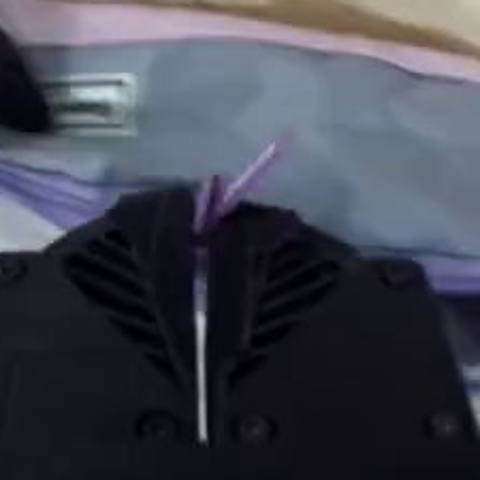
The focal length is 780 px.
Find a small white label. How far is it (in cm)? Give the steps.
Location: (92, 101)
Edge pixels: (50, 105), (137, 105)
Apparent size = 137 - 50 = 87 px
Actual size ~ 2.8 cm
Depth = focal length * actual size / apparent size = 780 * 2.8 / 87 = 25.1 cm
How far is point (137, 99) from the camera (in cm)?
25.2
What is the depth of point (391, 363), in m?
0.124
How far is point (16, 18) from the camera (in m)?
0.273
